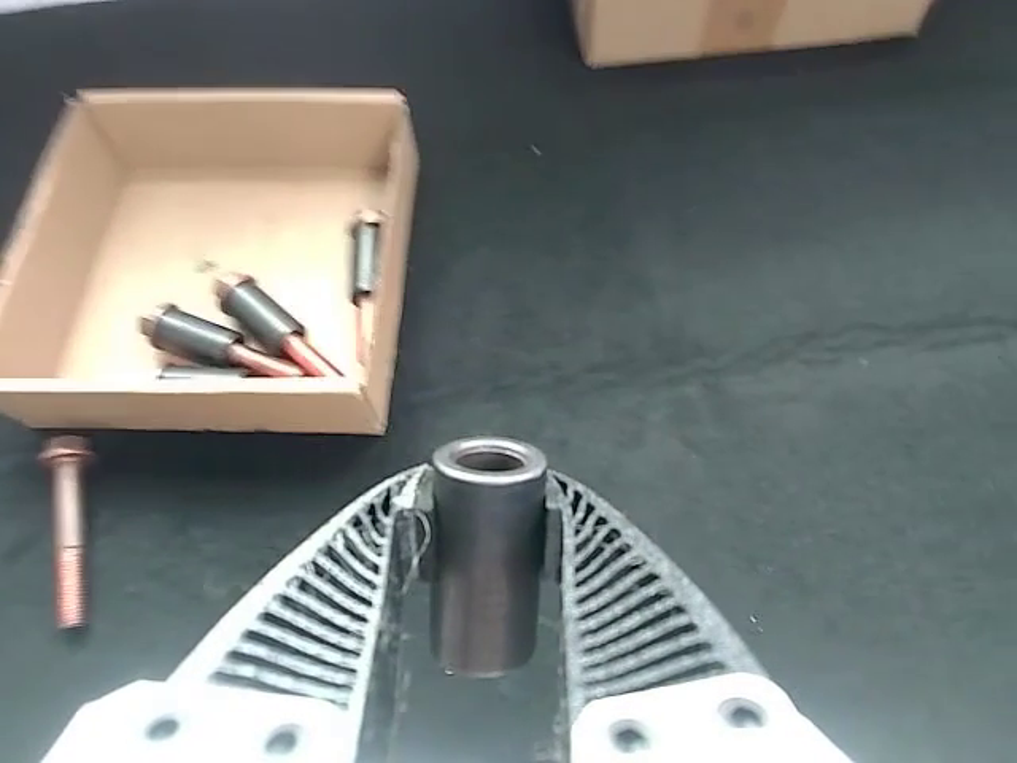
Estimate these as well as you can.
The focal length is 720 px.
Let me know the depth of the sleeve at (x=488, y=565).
Close to 0.121 meters.
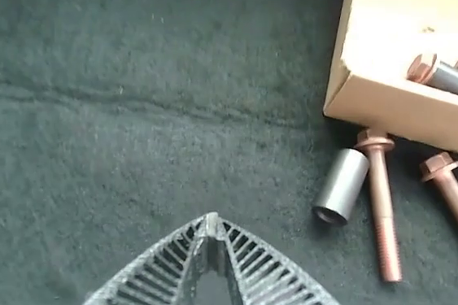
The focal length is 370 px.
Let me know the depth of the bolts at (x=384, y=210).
Close to 0.182 meters.
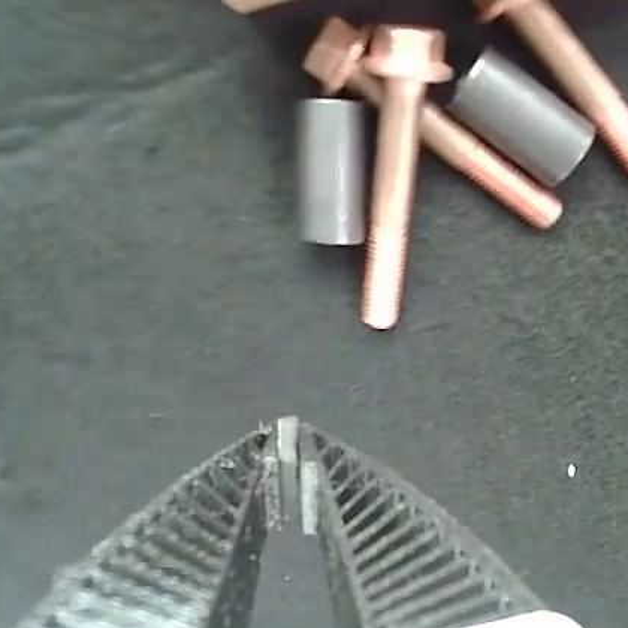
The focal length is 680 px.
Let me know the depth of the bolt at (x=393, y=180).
Close to 0.168 meters.
